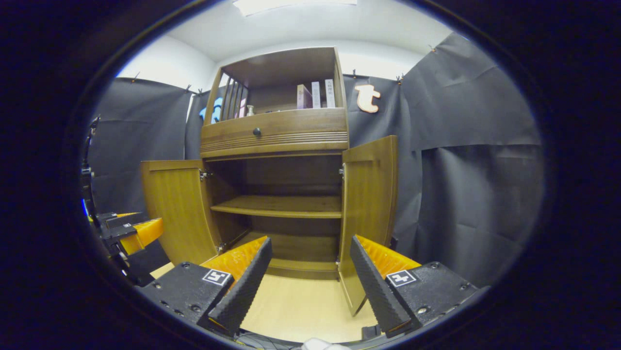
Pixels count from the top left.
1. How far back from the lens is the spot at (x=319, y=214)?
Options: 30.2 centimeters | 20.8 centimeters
30.2 centimeters
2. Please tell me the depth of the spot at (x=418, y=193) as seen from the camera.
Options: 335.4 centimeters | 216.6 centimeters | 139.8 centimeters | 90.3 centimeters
90.3 centimeters
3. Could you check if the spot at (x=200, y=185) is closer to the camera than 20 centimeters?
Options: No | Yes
No
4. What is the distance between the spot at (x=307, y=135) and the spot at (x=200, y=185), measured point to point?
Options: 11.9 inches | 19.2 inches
11.9 inches
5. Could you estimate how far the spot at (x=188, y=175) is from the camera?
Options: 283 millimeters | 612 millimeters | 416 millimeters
283 millimeters
